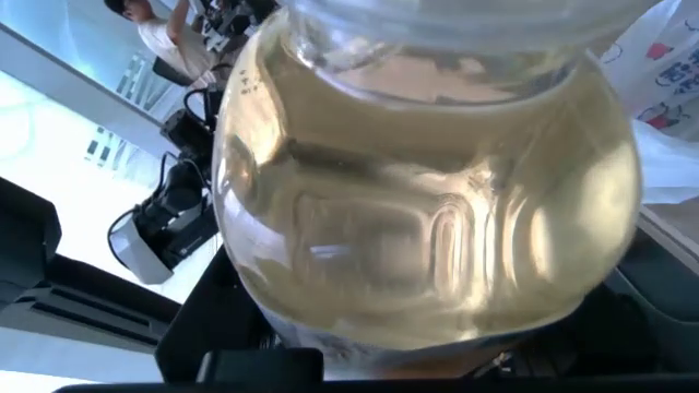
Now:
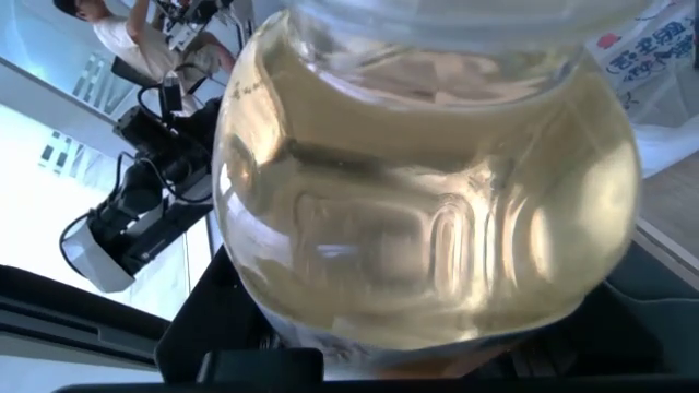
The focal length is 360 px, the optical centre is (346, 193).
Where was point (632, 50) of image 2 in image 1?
[685, 62]
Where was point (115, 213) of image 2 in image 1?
[158, 210]
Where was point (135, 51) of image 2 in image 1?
[175, 52]
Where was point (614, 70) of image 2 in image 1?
[663, 82]
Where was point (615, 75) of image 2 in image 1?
[664, 88]
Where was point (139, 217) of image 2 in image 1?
[179, 215]
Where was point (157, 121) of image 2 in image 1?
[200, 124]
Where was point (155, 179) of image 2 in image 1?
[197, 179]
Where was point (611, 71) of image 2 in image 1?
[660, 83]
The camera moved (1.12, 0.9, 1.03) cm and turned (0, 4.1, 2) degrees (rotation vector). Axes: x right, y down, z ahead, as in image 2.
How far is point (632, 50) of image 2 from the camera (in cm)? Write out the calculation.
Match in image 1: (685, 62)
Lens distortion: small
With the camera's turn undone = (685, 62) rotated by (0, -4.1, -2) degrees = (635, 59)
Disparity in y = 59 - 50 = 9 px, too small to triangulate
Depth ≈ 48.7 cm
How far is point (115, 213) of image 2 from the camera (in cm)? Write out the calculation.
Match in image 1: (158, 210)
Lens distortion: small
With the camera's turn undone = (158, 210) rotated by (0, -4.1, -2) degrees = (125, 218)
Disparity in x = 125 - 115 = 10 px
Pixels from centre = 125 - 346 = -221 px
Depth = (focal length × move right - pixels from centre × move ahead) / disparity = (360 × 1.12 - (-221) × 1.03) / 10 = (403.2 - (-227.63)) / 10 = 630.83 / 10 = 63.1 cm
